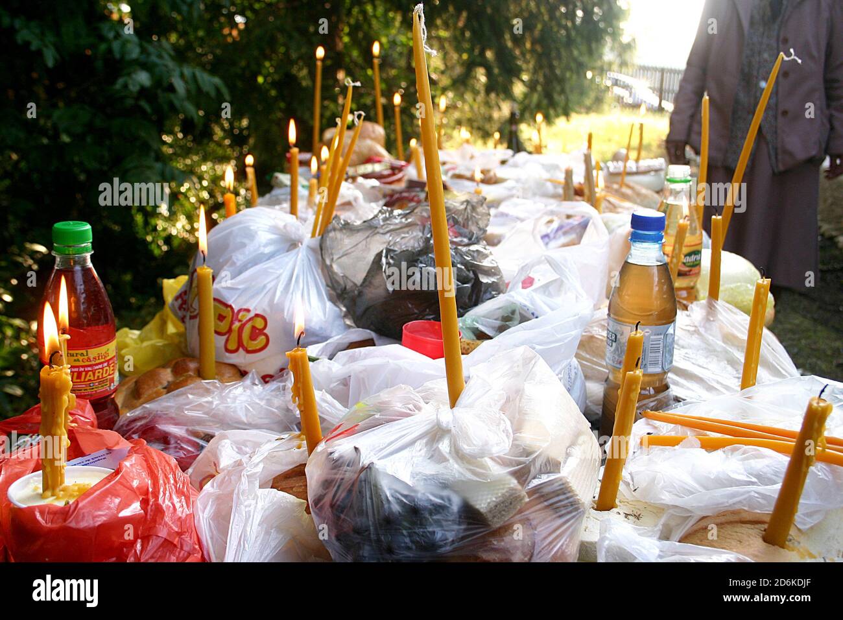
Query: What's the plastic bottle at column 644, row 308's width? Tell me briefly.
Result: I'd estimate 0.065 m.
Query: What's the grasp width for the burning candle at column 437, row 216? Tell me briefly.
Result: 0.011 m, roughly.
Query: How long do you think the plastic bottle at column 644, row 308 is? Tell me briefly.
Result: close to 0.222 m
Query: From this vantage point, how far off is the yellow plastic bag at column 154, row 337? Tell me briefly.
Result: 1.441 m or so.
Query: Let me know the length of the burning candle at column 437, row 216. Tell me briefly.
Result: 0.308 m.
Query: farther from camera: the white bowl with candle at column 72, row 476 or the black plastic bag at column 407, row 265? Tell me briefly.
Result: The black plastic bag lies farther out.
